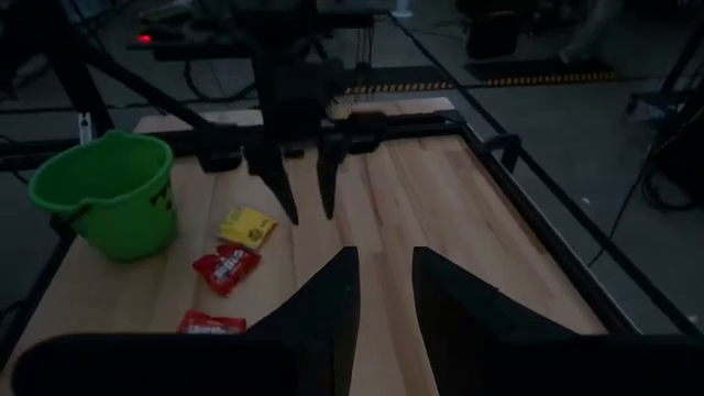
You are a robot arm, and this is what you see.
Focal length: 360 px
1. which is wider irl, the red packet at column 223, row 267 or the green bucket at column 101, row 185?
the green bucket
2. If the red packet at column 223, row 267 stays put, which way does the green bucket at column 101, row 185 go to reach it, right or left?
right
3. With the green bucket at column 101, row 185 as the goal, is the required motion of the yellow candy packet at column 248, row 226 to the left or to the right in the image?
left
4. Moving the green bucket at column 101, row 185 toward the red packet at column 223, row 267: up or down, as seen in the picture?
down
